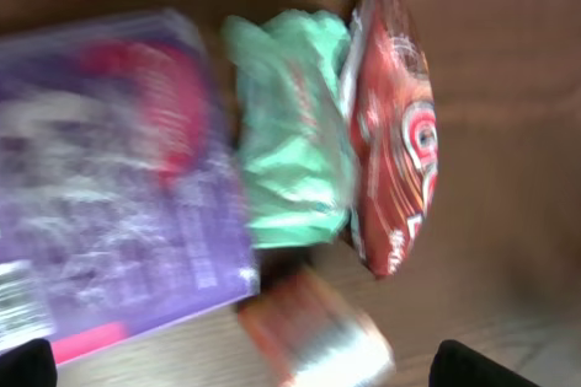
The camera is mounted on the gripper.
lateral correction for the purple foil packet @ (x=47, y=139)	6.7 cm left
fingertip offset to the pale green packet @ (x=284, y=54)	2.1 cm right, 6.1 cm up and 12.7 cm forward
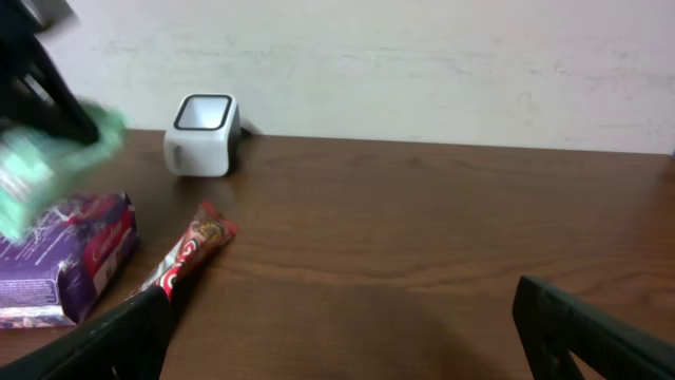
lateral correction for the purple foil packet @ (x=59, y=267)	20.9 cm left
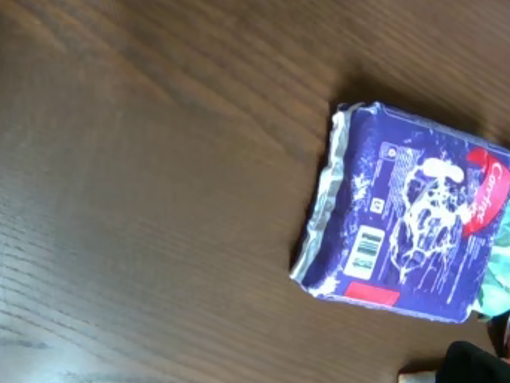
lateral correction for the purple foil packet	13.3 cm right
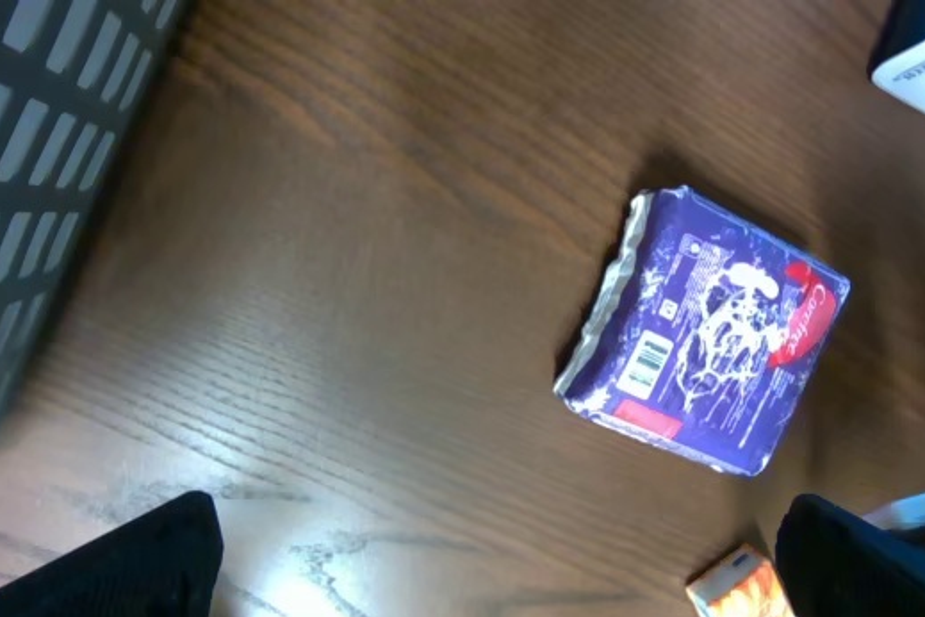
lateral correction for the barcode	7.6 cm right
